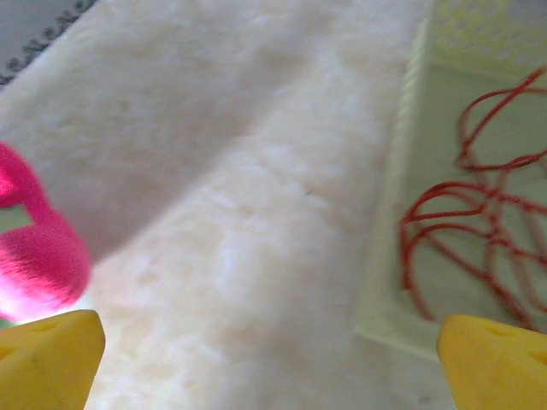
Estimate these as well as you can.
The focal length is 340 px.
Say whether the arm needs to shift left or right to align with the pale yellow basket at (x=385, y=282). right
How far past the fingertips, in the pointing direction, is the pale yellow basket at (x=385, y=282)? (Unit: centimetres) approx. 3.9 centimetres
